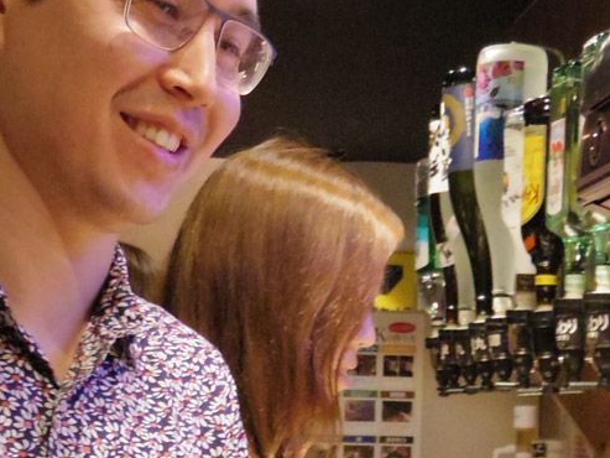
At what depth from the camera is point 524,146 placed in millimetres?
2419

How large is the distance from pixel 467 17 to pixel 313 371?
313 centimetres

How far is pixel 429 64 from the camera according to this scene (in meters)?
5.90

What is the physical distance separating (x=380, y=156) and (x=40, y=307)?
6.60 m

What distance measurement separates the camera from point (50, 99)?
1.17 meters

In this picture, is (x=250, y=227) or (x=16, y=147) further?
(x=250, y=227)

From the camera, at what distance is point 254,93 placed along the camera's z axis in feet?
21.0

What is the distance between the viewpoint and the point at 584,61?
170 cm

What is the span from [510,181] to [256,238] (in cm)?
51

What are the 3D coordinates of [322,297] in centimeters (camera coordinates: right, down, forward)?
(3, 13, 241)

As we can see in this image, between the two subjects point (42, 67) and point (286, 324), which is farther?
point (286, 324)

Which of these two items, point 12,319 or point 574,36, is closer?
point 12,319

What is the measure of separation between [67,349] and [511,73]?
56.1 inches

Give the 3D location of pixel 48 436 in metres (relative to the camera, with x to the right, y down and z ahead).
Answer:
(-0.24, 0.19, 1.19)

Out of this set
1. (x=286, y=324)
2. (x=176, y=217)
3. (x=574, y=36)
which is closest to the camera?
(x=286, y=324)

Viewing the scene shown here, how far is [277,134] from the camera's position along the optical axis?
2.69m

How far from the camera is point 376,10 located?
16.8ft

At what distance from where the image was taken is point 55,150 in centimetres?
118

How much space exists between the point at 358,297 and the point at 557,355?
0.41 metres

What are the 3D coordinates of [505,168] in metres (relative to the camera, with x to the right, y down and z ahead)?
(0.39, -0.12, 2.47)

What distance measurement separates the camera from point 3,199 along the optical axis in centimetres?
124

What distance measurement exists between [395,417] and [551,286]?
16.7ft

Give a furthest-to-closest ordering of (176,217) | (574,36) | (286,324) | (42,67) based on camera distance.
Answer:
(176,217), (574,36), (286,324), (42,67)
